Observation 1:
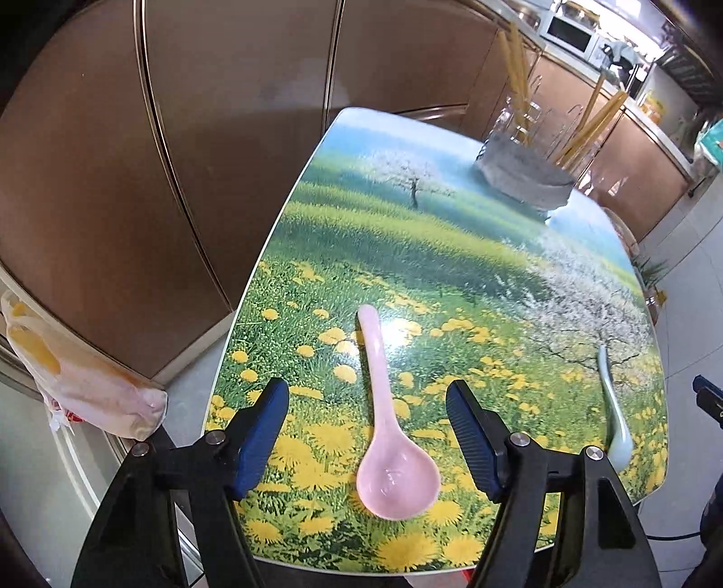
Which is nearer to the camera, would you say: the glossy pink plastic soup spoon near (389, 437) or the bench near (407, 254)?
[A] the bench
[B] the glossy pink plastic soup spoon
[B] the glossy pink plastic soup spoon
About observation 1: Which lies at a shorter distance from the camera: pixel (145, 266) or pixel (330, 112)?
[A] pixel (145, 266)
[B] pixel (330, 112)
[A] pixel (145, 266)
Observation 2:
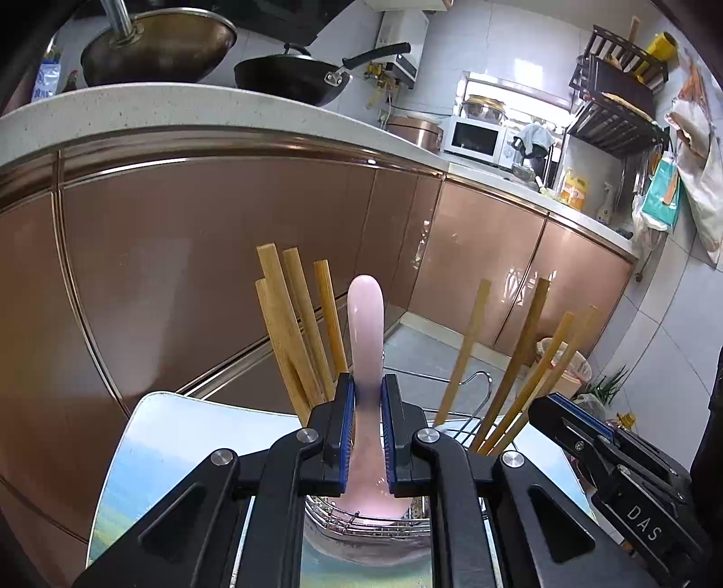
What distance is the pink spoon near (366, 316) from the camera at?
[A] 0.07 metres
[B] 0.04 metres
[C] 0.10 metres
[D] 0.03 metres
[C] 0.10 metres
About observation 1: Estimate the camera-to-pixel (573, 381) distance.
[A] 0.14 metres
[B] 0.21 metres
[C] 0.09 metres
[B] 0.21 metres
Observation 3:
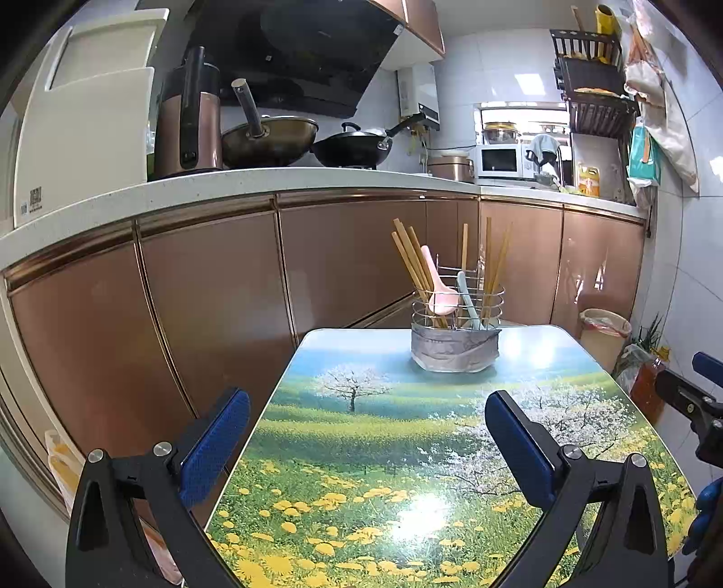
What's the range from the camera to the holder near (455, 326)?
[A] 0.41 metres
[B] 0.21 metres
[A] 0.41 metres
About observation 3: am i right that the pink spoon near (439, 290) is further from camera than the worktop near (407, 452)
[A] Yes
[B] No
[A] Yes
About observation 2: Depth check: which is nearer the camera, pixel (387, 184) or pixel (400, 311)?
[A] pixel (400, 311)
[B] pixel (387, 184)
[B] pixel (387, 184)
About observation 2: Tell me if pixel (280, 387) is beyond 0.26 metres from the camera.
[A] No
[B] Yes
[B] Yes
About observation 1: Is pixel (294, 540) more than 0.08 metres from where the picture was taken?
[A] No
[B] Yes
[B] Yes
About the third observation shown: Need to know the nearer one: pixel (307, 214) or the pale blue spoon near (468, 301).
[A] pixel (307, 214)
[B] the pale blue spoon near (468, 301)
[B] the pale blue spoon near (468, 301)
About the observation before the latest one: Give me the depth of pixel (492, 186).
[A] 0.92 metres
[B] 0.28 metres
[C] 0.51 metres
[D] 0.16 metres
[A] 0.92 metres
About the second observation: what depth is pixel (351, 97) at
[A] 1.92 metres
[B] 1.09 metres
[B] 1.09 metres
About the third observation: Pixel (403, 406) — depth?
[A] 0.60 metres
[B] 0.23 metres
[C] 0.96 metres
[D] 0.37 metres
[D] 0.37 metres
